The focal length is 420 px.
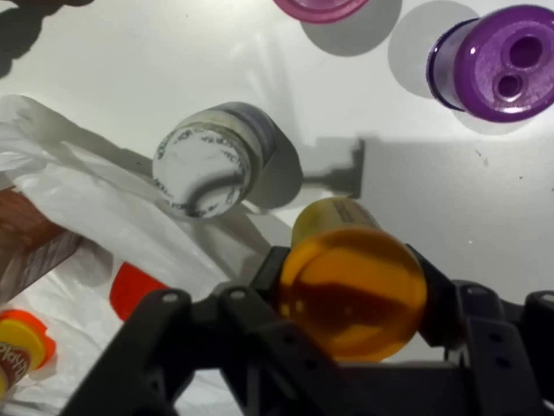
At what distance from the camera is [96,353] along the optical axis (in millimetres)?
310

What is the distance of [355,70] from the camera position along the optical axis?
23.4 centimetres

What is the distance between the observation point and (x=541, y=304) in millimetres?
122

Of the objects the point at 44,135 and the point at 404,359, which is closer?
the point at 44,135

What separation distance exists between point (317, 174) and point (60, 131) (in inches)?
6.50

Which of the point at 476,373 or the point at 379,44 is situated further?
the point at 379,44

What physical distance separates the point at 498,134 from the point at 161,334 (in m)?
0.213

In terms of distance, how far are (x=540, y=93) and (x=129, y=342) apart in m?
0.176

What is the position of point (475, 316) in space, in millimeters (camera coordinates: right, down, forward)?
(51, 28, 110)

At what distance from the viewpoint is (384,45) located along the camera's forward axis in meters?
0.228

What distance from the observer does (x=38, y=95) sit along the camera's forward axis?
261mm

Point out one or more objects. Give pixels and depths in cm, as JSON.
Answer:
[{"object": "purple pencil sharpener", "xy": [504, 64], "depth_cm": 17.1}, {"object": "orange-lidded tub", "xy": [347, 312], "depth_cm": 14.1}, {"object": "white bottle", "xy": [206, 167], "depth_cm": 17.4}, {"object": "white plastic bag", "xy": [117, 214], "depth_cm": 20.8}]

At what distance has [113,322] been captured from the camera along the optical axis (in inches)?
11.87

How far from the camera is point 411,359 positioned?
0.291m

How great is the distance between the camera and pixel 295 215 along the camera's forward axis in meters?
0.268

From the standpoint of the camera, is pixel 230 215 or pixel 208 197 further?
pixel 230 215

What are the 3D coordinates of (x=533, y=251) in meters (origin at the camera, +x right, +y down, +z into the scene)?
(0.151, 0.025, 0.256)

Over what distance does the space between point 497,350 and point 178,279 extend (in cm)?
15.3
